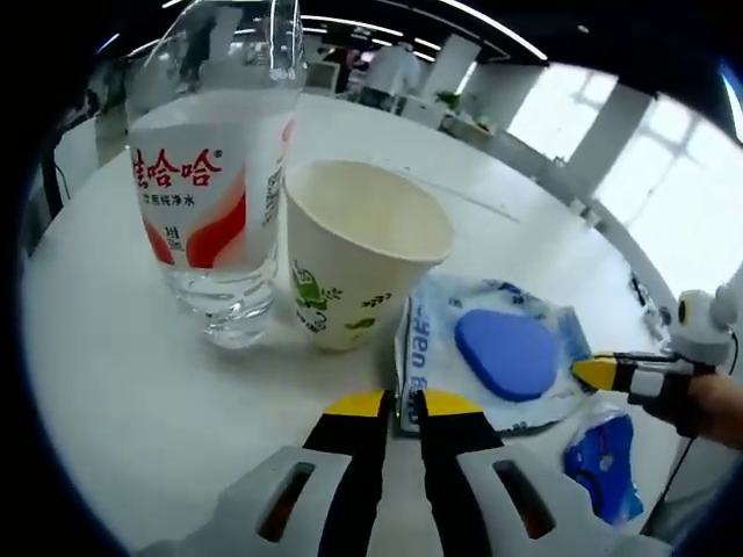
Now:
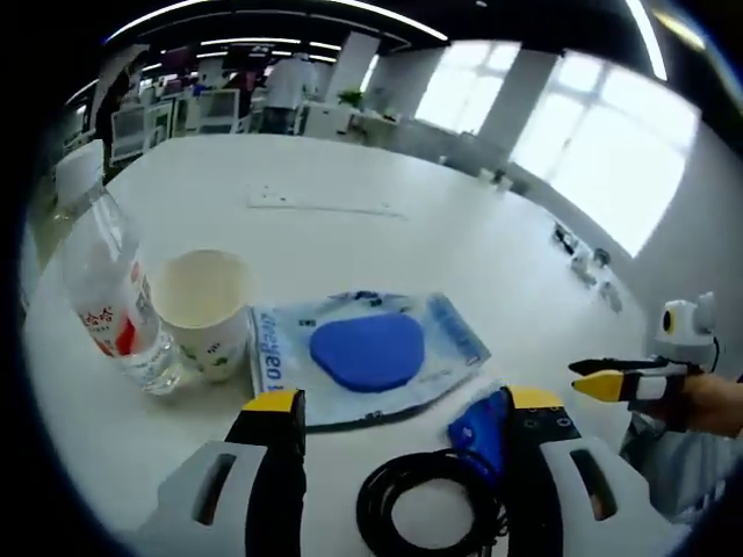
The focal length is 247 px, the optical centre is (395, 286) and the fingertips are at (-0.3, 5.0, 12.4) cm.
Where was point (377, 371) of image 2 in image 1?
[521, 378]
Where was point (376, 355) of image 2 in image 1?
[521, 359]
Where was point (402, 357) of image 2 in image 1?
[539, 368]
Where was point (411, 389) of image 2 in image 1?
[545, 404]
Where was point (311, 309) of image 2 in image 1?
[463, 287]
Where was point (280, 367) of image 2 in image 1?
[426, 352]
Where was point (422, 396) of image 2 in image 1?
[556, 413]
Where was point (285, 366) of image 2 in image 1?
[431, 351]
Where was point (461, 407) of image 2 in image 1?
[578, 430]
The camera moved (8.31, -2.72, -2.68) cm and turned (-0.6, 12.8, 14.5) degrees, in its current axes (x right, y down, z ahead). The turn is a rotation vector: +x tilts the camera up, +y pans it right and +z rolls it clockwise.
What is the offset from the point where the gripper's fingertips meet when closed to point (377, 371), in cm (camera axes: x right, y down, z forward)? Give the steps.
Match in image 1: (521, 378)
Lens distortion: too large to triangulate
Depth by eye ~ 19.6 cm
Right of the camera ~ -1.4 cm
Down from the camera ~ 7.1 cm
From the fingertips = (right, down, depth) - fingertips = (-1.4, 7.1, 19.6) - (-0.3, 5.0, 12.4) = (-1.1, 2.1, 7.2) cm
If I closed now, would that point be between the fingertips? no
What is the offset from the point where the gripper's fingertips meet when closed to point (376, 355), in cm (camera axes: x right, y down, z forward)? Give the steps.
Match in image 1: (521, 359)
Lens distortion: too large to triangulate
Depth by eye ~ 20.8 cm
Right of the camera ~ -1.6 cm
Down from the camera ~ 6.0 cm
From the fingertips = (right, down, depth) - fingertips = (-1.6, 6.0, 20.8) - (-0.3, 5.0, 12.4) = (-1.3, 1.0, 8.4) cm
If I closed now, would that point be between the fingertips? no
